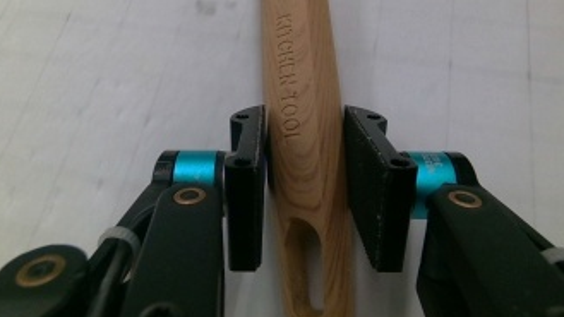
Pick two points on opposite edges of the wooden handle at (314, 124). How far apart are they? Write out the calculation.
Physical size ≈ 1.8 cm
Endpoints: (270, 128), (342, 122)
Size in pixels = √((342 - 270)² + (128 - 122)²) = 72 px
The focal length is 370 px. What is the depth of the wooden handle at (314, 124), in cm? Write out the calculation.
Depth = focal length · physical size / size in pixels = 370 · 1.8 / 72 = 9.2 cm
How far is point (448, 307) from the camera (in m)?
0.063
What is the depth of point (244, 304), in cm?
10.3
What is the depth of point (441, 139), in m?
0.113
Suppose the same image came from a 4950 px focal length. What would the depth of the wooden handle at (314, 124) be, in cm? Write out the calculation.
Depth = focal length · physical size / size in pixels = 4950 · 1.8 / 72 = 123.8 cm
